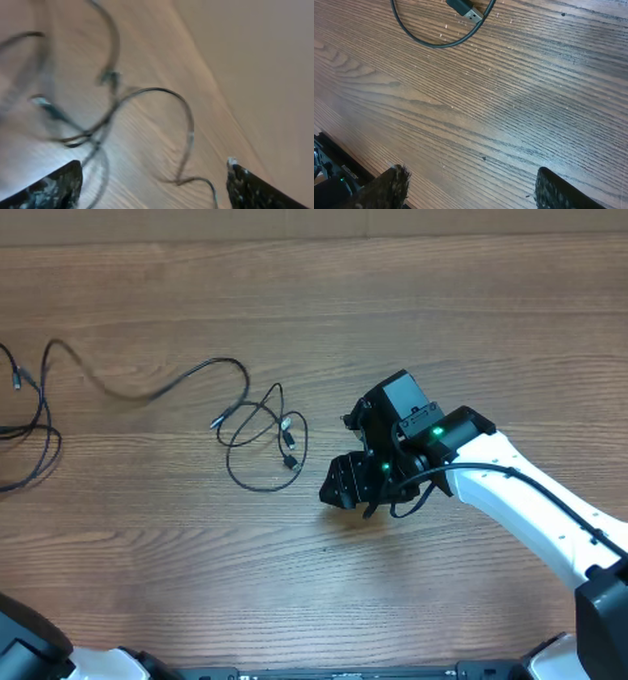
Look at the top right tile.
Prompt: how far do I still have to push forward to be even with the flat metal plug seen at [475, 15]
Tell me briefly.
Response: The flat metal plug seen at [475, 15]: 10.6cm.

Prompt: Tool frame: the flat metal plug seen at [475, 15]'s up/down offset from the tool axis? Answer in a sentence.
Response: Jog 7.2cm up.

